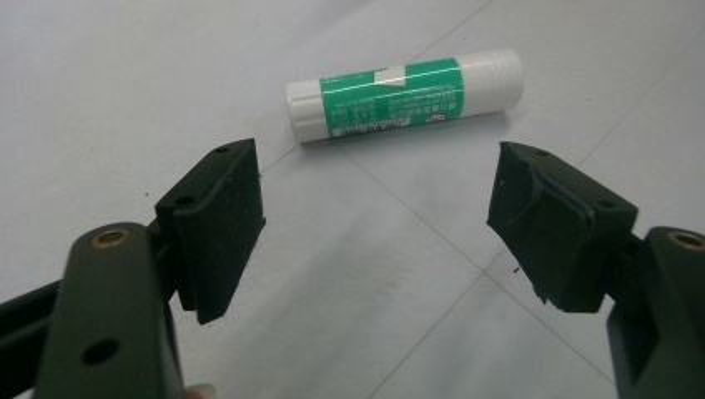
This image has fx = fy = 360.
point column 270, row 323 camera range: 13 centimetres
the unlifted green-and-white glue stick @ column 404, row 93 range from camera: 14 centimetres
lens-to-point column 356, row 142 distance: 16 centimetres
